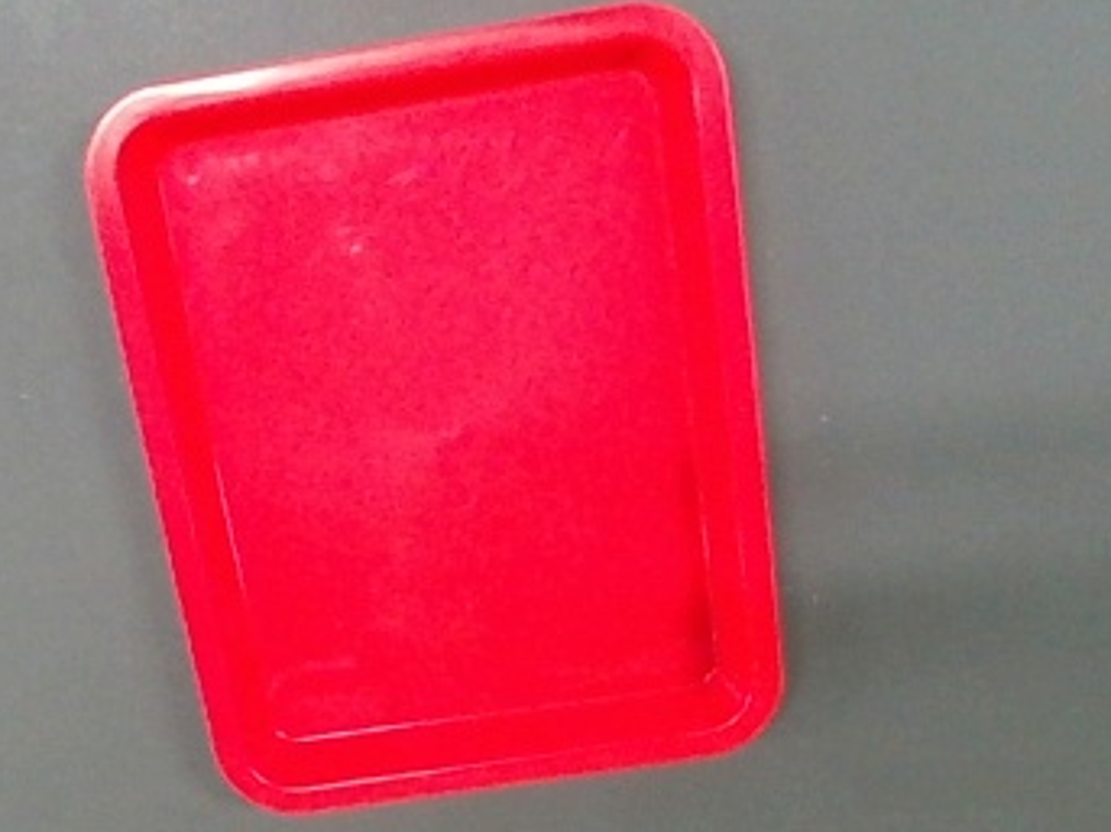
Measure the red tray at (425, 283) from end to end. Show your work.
Real size ≈ 33.5 cm
Opposite edges: (391, 47), (516, 777)
Size in the image = sqrt((516 - 391)^2 + (777 - 47)^2) = 741 px
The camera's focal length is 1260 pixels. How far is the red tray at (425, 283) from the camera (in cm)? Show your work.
Distance = focal length * real size / size in the image = 1260 * 33.5 / 741 = 57.0 cm
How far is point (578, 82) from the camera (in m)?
0.531
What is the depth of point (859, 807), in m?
0.619
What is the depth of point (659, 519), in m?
0.582
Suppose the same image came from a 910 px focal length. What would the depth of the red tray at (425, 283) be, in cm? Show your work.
Distance = focal length * real size / size in the image = 910 * 33.5 / 741 = 41.1 cm
